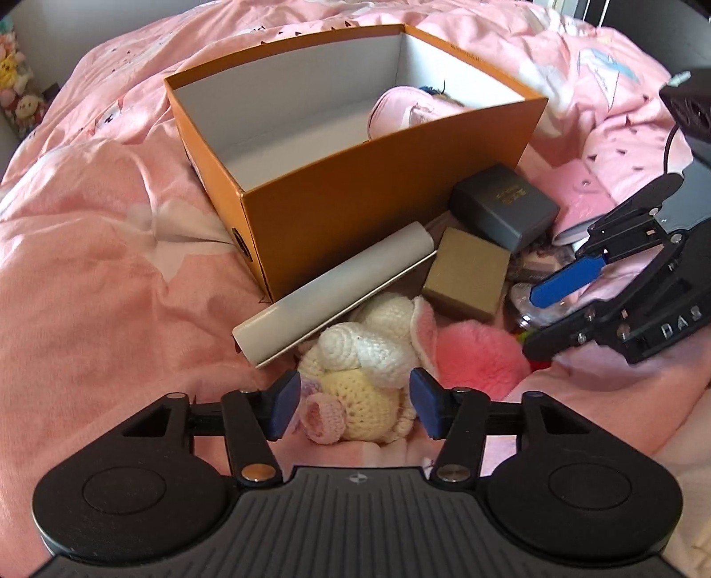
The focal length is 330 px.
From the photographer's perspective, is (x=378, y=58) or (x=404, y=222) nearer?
(x=404, y=222)

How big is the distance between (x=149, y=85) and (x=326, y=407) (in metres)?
0.58

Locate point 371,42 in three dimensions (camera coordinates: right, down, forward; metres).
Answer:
(0.018, -0.309, 0.317)

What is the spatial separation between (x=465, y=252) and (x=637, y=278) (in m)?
0.14

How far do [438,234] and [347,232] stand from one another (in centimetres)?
10.7

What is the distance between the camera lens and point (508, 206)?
250 mm

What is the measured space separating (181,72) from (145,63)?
0.43 metres

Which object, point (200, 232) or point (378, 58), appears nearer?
point (200, 232)

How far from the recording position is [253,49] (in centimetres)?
25.0

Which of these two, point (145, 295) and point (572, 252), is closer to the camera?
point (145, 295)

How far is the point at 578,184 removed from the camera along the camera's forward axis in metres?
0.27

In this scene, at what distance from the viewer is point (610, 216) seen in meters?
0.17

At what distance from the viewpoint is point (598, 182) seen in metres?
0.26

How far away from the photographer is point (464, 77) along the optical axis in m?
0.30

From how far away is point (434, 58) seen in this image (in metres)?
0.31

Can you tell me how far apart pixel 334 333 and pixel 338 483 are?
0.14m

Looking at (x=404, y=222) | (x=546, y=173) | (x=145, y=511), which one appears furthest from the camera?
(x=546, y=173)

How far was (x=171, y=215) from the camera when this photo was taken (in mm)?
267

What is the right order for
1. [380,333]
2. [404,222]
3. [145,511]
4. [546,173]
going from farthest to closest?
1. [546,173]
2. [404,222]
3. [380,333]
4. [145,511]

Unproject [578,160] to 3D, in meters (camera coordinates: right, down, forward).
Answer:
(0.252, -0.155, 0.292)

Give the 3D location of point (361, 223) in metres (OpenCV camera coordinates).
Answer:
(0.004, -0.051, 0.226)

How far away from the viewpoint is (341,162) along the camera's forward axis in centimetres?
16.8

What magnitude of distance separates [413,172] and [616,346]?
16.7cm
